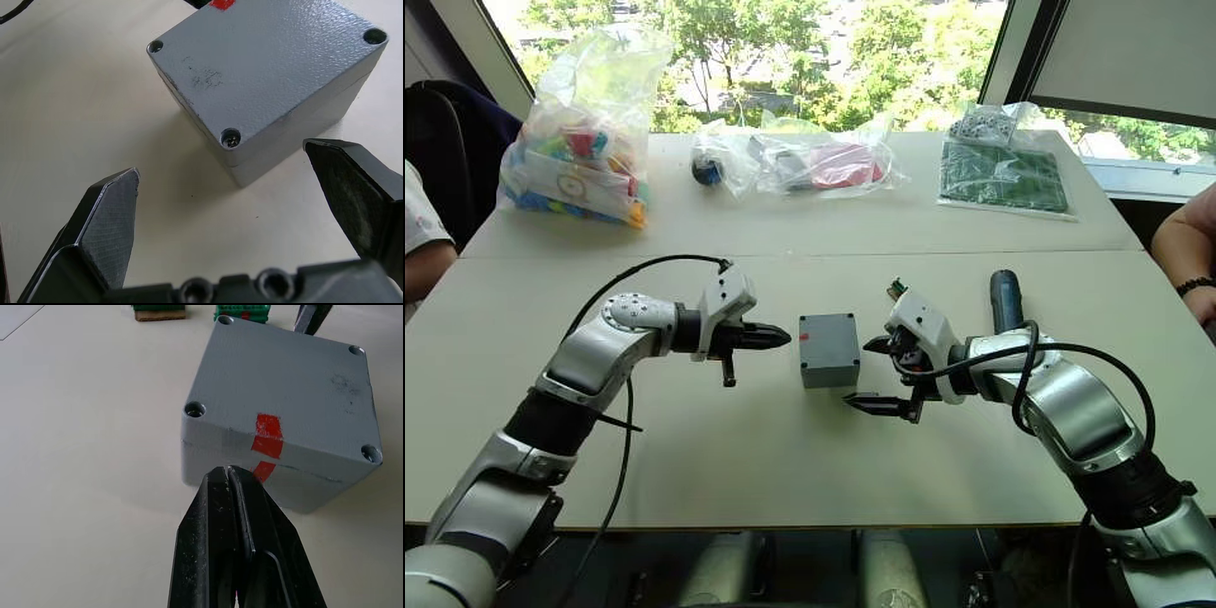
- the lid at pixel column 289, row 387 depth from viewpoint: 106 mm.
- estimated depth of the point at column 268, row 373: 109 mm.
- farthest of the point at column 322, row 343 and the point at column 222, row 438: The point at column 322, row 343.
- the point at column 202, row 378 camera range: 105 mm.
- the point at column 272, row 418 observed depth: 96 mm.
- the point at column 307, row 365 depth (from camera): 115 mm.
